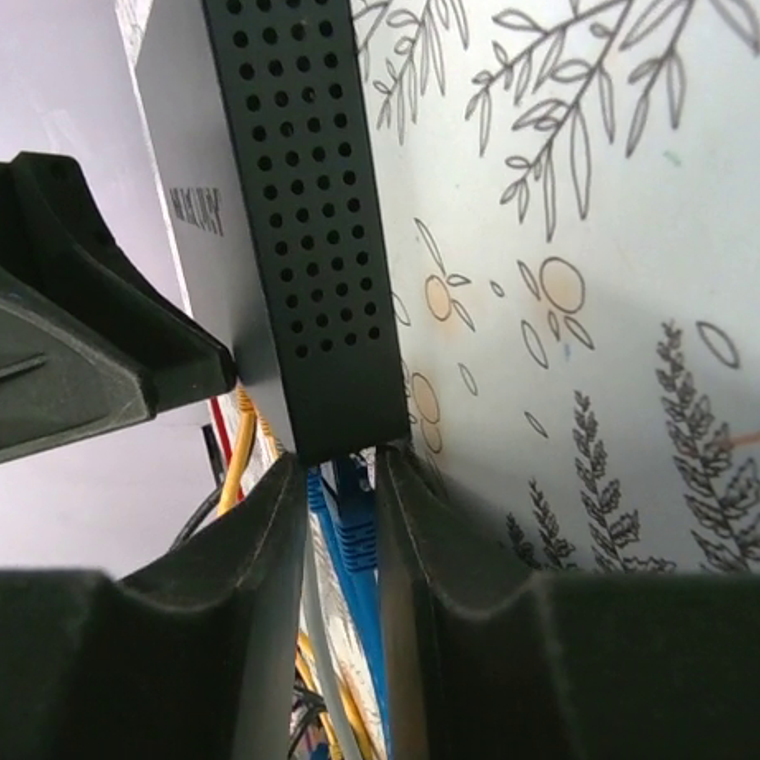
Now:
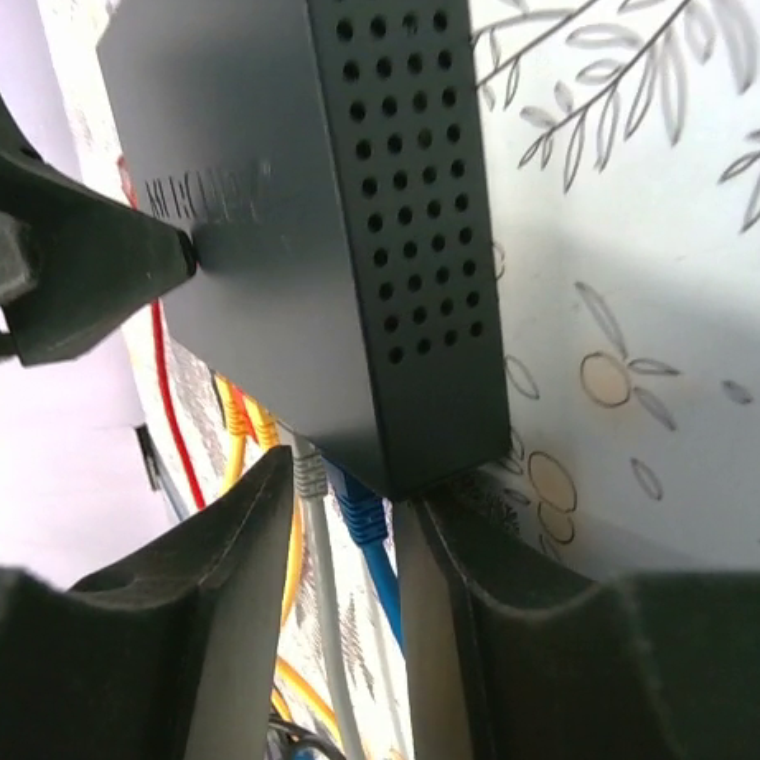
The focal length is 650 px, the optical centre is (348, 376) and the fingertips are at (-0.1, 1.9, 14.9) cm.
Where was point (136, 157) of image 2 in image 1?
[162, 165]
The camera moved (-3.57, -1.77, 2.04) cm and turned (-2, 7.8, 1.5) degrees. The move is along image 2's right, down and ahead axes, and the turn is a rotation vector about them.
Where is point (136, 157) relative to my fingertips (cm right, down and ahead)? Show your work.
Match in image 1: (162, 165)
Lens distortion: small
With the camera's turn undone = (162, 165) rotated by (2, -7.8, -1.5) degrees = (52, 134)
Shift in x = 52 − 136 = -84 px
Pixels from centre = 52 − 348 = -296 px
Depth = (focal length × move right − pixels from centre × move ahead) ÷ shift = (650 × (-3.57) − (-296) × 2.04) ÷ (-84) = (-2320.5 − (-603.84)) ÷ (-84) = -1716.66 ÷ (-84) = 20.4 cm
Right of the camera = (x − centre x) × depth ÷ focal length = (136 − 348) × 20.4 ÷ 650 = -6.7 cm
Down from the camera = (y − centre y) × depth ÷ focal length = (157 − 376) × 20.4 ÷ 650 = -6.9 cm
Offset = (right, down, depth) − fingertips = (-6.7, -6.9, 20.4) − (-0.1, 1.9, 14.9) = (-6.6, -8.8, 5.5) cm
If I closed now, would that point be between the fingertips? no
